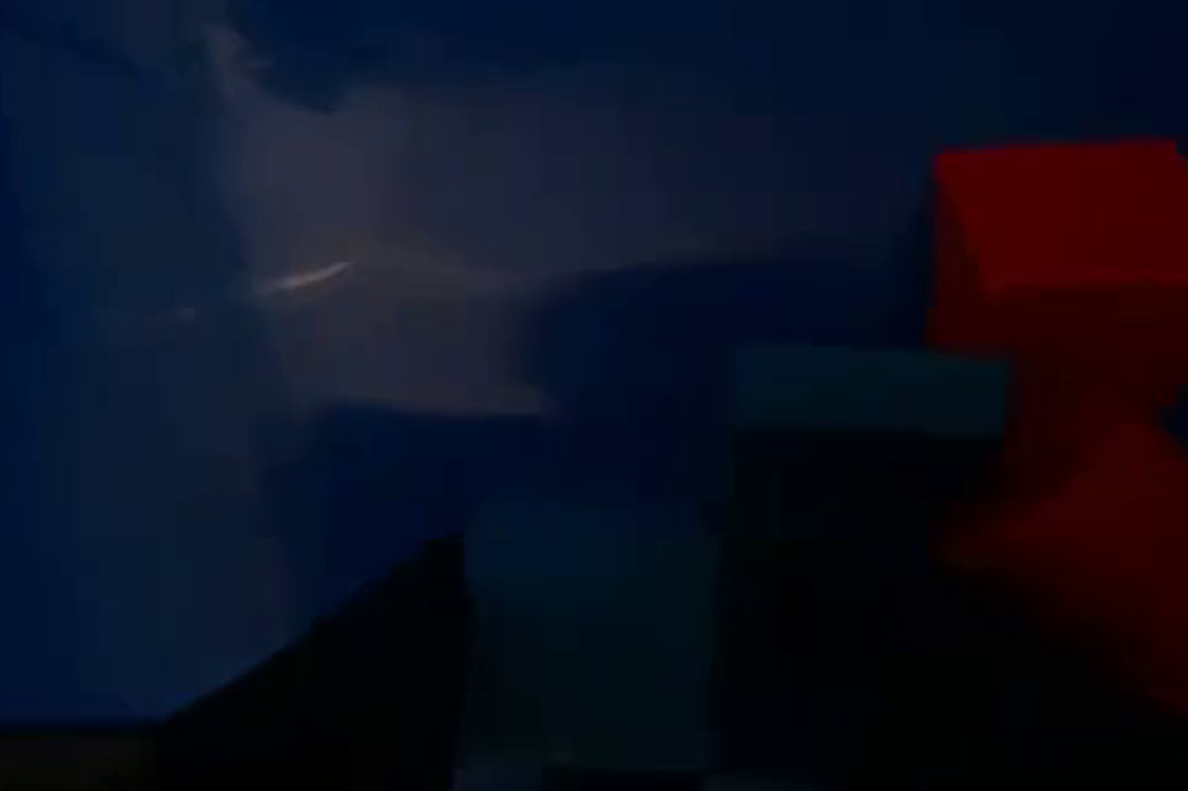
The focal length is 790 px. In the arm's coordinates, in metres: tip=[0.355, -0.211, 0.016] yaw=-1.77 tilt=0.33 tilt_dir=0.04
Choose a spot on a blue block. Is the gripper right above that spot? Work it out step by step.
Blue block: at (587, 626)
Where the gripper would land: (622, 569)
Offset right in the picture ≈ -0.004 m
Offset up in the picture ≈ -0.005 m
Picture right, in the arm's axes = (cos(yaw), sin(yaw)) = (cos(-1.77), sin(-1.77)) = (-0.198, -0.980)
Picture up, in the arm's axes = (-sin(yaw), cos(yaw)) = (0.980, -0.198)
Move = offset right × picture right + offset up × picture up = -0.004 × (-0.198, -0.980) + (-0.005) × (0.980, -0.198) = (-0.004, 0.005) m
Goal = tip + move = (0.355, -0.211) + (-0.004, 0.005) = (0.351, -0.206) m
Length of the move = √((-0.004)² + 0.005²) = 0.006 m
Lined up (within 0.02 m)? 0.006 < 0.02, so yes
